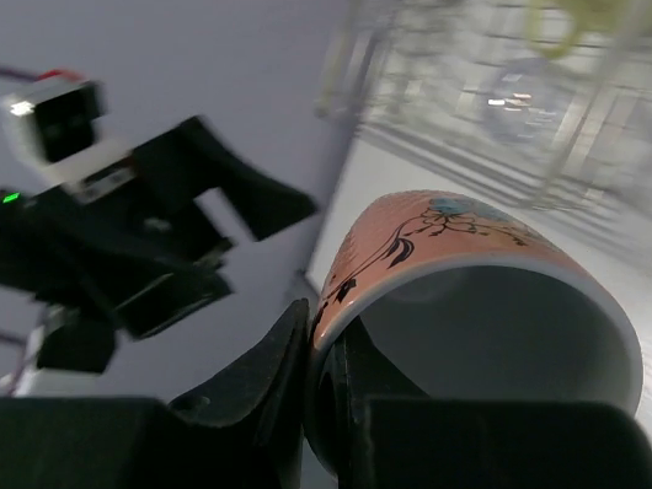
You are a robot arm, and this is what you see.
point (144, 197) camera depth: 33 cm.
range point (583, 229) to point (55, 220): 40 cm.
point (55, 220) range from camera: 27 cm.
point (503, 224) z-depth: 13 cm.
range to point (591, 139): 42 cm.
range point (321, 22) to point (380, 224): 66 cm.
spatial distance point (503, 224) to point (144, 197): 27 cm.
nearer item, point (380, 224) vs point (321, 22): Point (380, 224).
